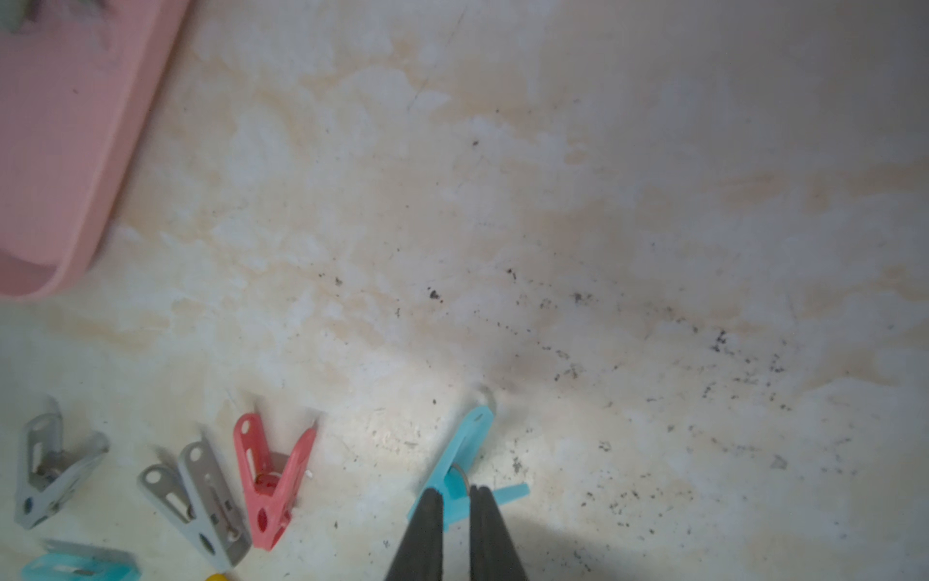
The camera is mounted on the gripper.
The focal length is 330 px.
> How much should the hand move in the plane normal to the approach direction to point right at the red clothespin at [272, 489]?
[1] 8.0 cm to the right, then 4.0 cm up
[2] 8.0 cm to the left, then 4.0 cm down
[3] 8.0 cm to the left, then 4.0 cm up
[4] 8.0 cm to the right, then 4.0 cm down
2
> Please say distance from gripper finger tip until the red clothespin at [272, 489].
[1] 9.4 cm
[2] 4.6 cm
1
